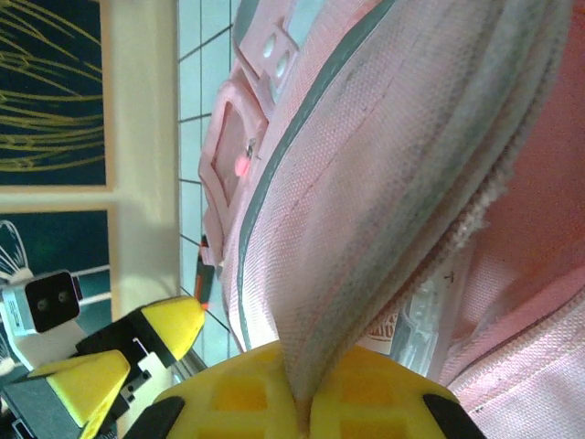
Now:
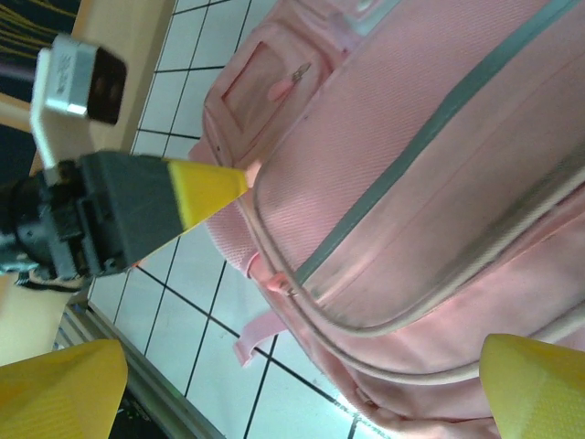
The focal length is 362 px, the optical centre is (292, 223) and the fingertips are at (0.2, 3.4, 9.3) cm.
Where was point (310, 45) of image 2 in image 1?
[257, 111]
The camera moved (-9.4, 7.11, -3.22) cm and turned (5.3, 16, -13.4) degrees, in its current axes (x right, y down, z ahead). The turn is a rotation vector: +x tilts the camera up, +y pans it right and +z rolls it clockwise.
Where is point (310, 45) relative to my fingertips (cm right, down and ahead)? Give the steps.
Match in image 1: (257, 111)
Lens distortion: small
Without the rotation = (257, 111) rotated by (-5.3, -16, 13.4) degrees = (177, 124)
Disparity in x = 177 - 310 = -133 px
Pixels from centre = 177 - 292 = -115 px
Depth = (focal length * move right - pixels from centre * move ahead) / disparity = (362 * (-9.4) - (-115) * (-3.22)) / (-133) = (-3402.8 - 370.3) / (-133) = -3773.1 / (-133) = 28.4 cm
Right of the camera = (x - centre x) * depth / focal length = (310 - 292) * 28.4 / 362 = 1.4 cm
Down from the camera = (y - centre y) * depth / focal length = (45 - 223) * 28.4 / 362 = -14.0 cm
From the fingertips = (right, down, depth) - fingertips = (1.4, -14.0, 28.4) - (0.2, 3.4, 9.3) = (1.2, -17.4, 19.1) cm
If I closed now, would that point be between the fingertips? no
